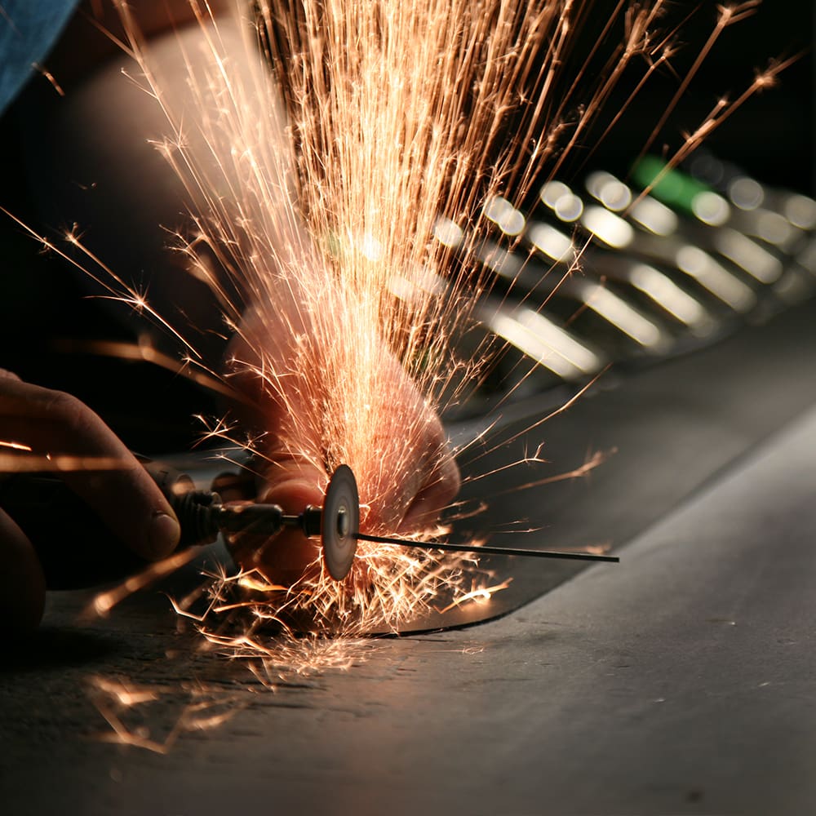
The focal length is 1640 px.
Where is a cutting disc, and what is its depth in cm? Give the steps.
Position in the image: (340, 522)
Edges: (337, 580), (343, 464)
Span in pixels = √((343 - 337)² + (580 - 464)²) = 116 px
True span ≈ 2.3 cm
Distance = focal length × true span / span in pixels = 1640 × 2.3 / 116 = 32.5 cm
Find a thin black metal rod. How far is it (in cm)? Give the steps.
Position in the image: (492, 550)
Edges: (355, 535), (619, 560)
Span in pixels = √((619 - 355)² + (560 - 535)²) = 265 px
True span ≈ 5.6 cm
Distance = focal length × true span / span in pixels = 1640 × 5.6 / 265 = 34.7 cm
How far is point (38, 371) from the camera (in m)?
0.473
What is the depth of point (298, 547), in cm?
33.9
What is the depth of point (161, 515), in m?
0.324
